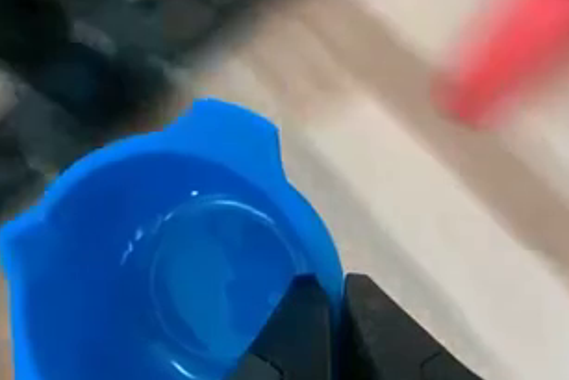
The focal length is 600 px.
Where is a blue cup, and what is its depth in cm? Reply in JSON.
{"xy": [160, 251], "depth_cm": 13.5}
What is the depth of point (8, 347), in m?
0.38
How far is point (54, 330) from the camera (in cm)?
12.0
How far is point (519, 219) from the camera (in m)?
0.28
